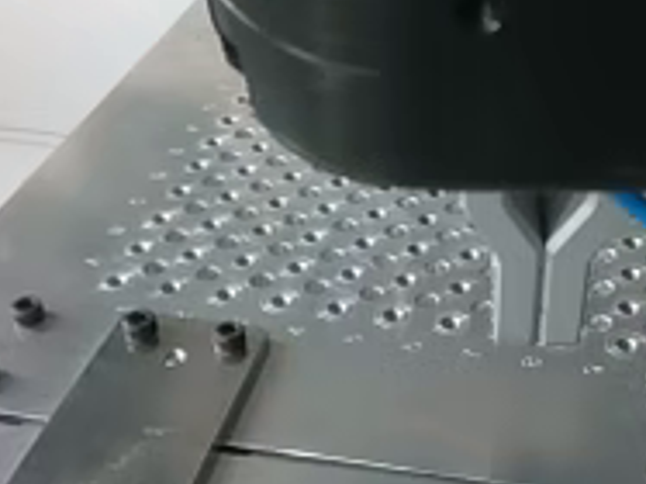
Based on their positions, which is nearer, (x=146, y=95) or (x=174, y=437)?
(x=174, y=437)

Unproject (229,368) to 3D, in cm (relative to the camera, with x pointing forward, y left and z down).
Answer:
(33.8, 2.9, 4.0)

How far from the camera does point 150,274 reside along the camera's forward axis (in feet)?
1.268

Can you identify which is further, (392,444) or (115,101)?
(115,101)

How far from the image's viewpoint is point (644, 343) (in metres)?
0.340

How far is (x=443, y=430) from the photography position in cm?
31.3

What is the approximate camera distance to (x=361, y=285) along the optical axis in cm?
37.4

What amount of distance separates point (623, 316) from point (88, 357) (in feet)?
0.585

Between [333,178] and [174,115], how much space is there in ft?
0.297

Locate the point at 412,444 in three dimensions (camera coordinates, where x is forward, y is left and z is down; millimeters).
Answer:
(310, -26, 60)

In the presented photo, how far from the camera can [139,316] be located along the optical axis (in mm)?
355

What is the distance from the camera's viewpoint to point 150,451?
0.310 m

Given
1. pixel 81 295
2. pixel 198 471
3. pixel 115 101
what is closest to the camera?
pixel 198 471

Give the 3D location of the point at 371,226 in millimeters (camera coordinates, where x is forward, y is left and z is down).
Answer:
(404, -18, -6)

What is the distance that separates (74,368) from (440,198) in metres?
0.155

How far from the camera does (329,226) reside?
405mm

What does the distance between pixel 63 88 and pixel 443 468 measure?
5.042 feet

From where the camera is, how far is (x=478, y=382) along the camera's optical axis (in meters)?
0.329

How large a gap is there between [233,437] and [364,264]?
3.69 inches

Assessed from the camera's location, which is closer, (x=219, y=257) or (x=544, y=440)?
(x=544, y=440)

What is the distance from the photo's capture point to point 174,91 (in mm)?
502

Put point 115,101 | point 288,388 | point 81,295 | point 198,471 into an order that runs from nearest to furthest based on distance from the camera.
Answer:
point 198,471
point 288,388
point 81,295
point 115,101

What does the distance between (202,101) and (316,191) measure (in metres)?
0.094
